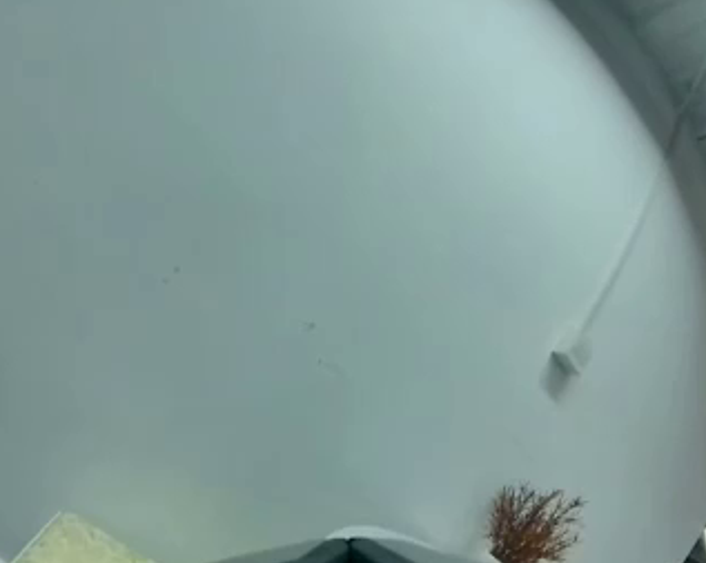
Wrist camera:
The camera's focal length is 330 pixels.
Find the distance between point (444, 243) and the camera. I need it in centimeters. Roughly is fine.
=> 67
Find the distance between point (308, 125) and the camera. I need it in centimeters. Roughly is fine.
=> 61
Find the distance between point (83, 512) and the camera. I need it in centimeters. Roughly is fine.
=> 43
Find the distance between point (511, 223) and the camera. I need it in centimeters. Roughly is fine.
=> 71
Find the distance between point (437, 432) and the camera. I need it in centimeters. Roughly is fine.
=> 63
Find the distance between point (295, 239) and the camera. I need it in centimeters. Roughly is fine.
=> 59
